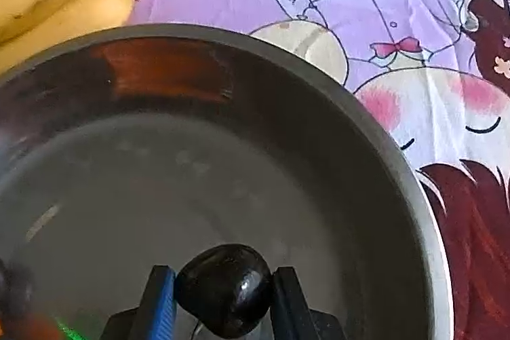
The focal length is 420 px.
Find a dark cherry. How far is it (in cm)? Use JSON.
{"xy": [223, 285], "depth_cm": 11.7}
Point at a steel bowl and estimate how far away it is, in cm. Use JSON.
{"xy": [129, 150], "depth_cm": 18.9}
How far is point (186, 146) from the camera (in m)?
0.184
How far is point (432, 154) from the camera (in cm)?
16.0
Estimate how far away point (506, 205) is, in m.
0.144
